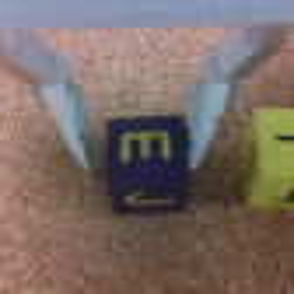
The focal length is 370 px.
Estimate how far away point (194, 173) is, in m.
0.187
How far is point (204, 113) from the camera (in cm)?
15.1
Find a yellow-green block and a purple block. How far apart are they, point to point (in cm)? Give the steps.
Yellow-green block: pixel (267, 152), depth: about 15.2 cm
Purple block: pixel (148, 169), depth: about 15.3 cm
Difference across the image: about 4.9 cm
Depth difference = 15.3 - 15.2 = 0.1 cm
Distance = sqrt(difference across the image^2 + depth difference^2) = sqrt(4.9^2 + 0.1^2) = 4.9 cm
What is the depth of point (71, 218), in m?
0.177
